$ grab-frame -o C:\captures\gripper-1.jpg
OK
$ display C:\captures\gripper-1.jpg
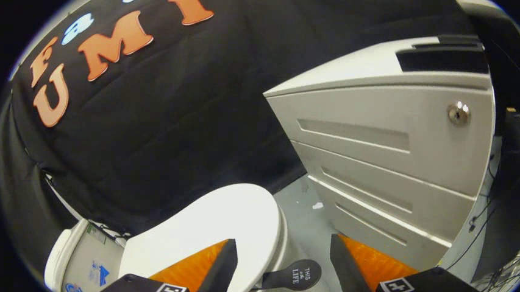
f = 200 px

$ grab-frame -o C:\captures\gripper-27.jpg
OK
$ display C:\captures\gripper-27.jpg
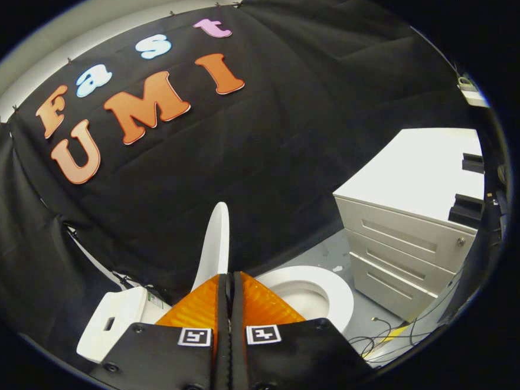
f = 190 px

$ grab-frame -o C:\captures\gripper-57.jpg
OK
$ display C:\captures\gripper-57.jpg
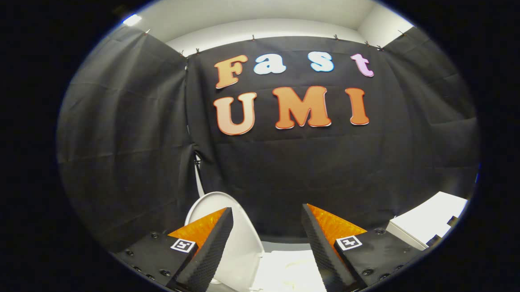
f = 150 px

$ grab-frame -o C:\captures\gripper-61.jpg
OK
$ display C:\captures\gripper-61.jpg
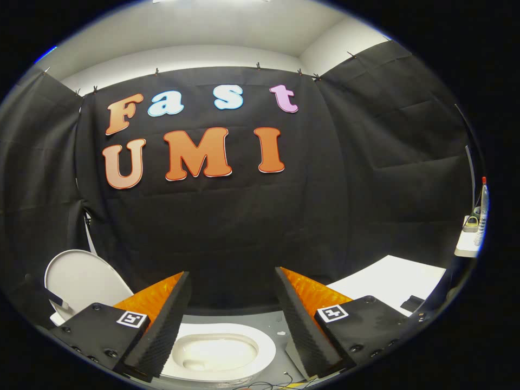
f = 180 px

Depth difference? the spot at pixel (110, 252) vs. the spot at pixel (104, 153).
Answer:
The distance from the camera to the spot at pixel (110, 252) exceeds that to the spot at pixel (104, 153) by 13.4 cm.
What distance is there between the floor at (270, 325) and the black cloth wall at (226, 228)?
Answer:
Straight-line distance, the floor at (270, 325) to the black cloth wall at (226, 228): 99.6 cm.
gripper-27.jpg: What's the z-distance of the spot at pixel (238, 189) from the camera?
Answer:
The depth of the spot at pixel (238, 189) is 106.1 cm.
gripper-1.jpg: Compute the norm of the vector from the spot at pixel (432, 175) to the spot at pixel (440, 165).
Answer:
The real-world distance between the spot at pixel (432, 175) and the spot at pixel (440, 165) is approximately 2.6 cm.
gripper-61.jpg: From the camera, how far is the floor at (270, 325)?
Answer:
The distance from the camera to the floor at (270, 325) is 104.0 cm.
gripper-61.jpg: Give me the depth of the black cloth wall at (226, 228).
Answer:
The camera's distance to the black cloth wall at (226, 228) comes out to 105.2 cm.
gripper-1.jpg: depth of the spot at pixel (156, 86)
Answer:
The spot at pixel (156, 86) has a depth from the camera of 86.5 cm.
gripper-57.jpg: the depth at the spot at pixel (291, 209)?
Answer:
The spot at pixel (291, 209) is at a depth of 108.2 cm.
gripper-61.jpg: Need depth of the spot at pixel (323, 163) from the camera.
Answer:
The image puts the spot at pixel (323, 163) at a depth of 116.2 cm.
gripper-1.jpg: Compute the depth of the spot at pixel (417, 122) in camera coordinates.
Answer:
The camera is separated from the spot at pixel (417, 122) by 16.2 cm.
